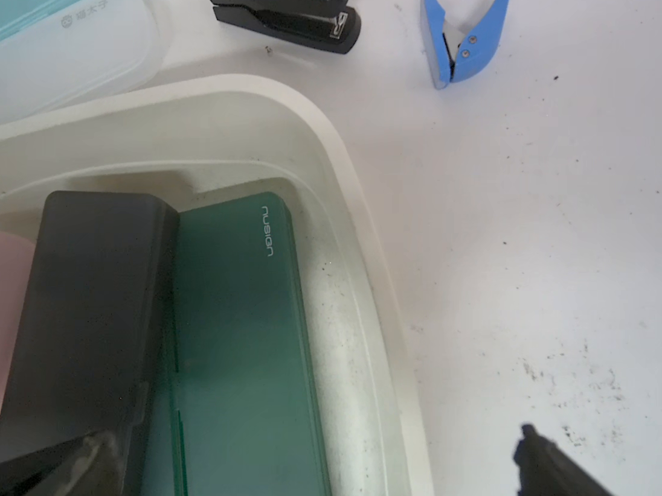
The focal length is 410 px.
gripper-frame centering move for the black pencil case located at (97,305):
0.11 metres to the left, 0.04 metres down.
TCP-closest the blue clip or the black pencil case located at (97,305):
The black pencil case.
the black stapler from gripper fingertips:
0.24 metres.
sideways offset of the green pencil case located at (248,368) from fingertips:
0.03 metres to the left.
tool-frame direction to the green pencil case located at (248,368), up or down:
Down.
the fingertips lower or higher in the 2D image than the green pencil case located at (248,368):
Lower.
